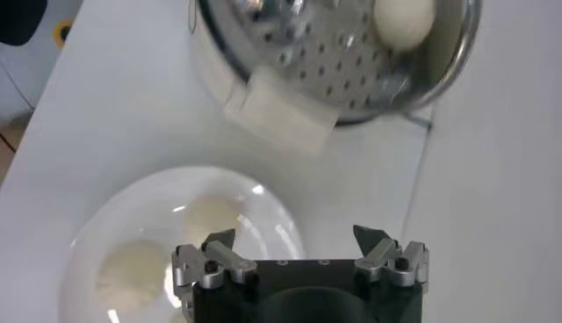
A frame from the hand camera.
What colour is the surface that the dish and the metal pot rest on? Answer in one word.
White
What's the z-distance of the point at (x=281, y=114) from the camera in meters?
~0.240m
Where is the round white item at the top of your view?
In the perforated metal steamer
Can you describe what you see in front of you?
A metal steamer with a perforated floor sits on a white surface, with a round, pale bun-like item inside it. Nearer to you is a round white dish with pale, rounded items, partly hidden by your gripper. Your two gripper jaws are open at the bottom of the view.
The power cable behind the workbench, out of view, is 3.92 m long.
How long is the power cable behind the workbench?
3.92 m
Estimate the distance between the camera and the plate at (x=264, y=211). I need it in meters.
~0.421m
